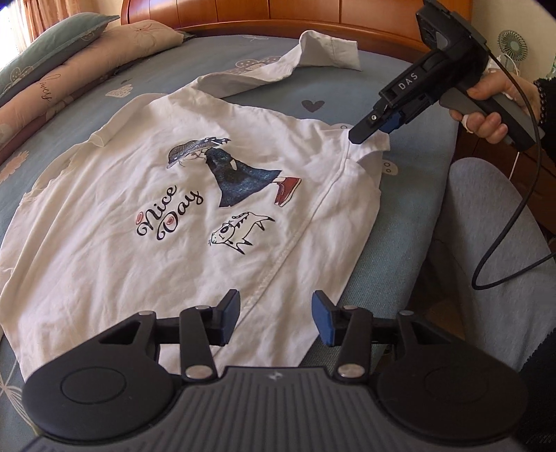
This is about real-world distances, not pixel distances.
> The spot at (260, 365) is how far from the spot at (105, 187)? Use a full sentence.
The distance separating the spot at (105, 187) and the spot at (260, 365) is roughly 0.283 meters.
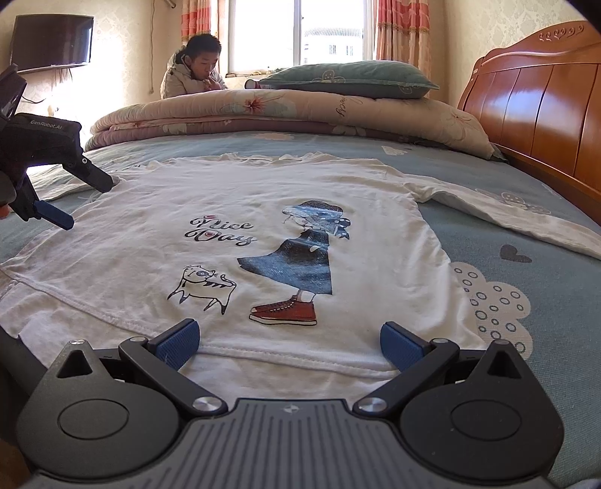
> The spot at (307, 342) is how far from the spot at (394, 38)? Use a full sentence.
The distance separating the spot at (394, 38) and the spot at (307, 342) is roughly 2.638 meters.
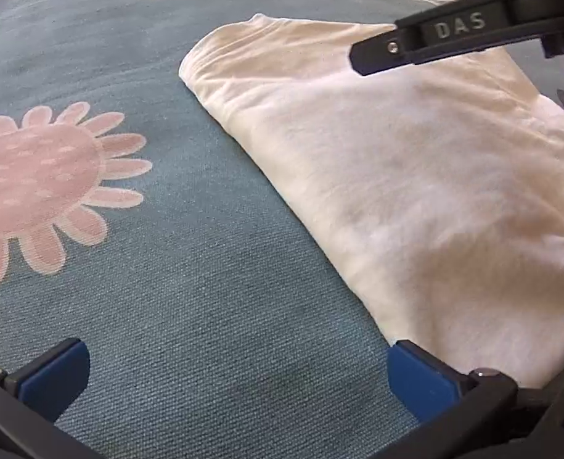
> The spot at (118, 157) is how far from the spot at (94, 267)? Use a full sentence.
The distance separating the spot at (94, 267) and the spot at (118, 157) is roughly 0.073 meters.
